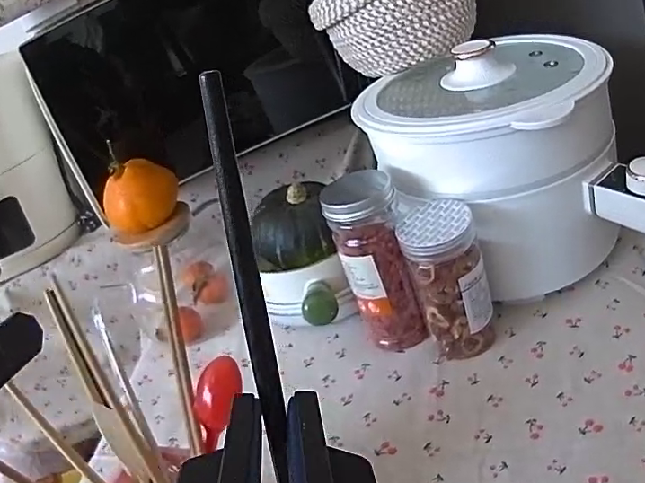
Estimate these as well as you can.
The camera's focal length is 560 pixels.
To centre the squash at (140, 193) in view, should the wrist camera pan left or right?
left
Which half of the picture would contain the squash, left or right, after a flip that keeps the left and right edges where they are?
left
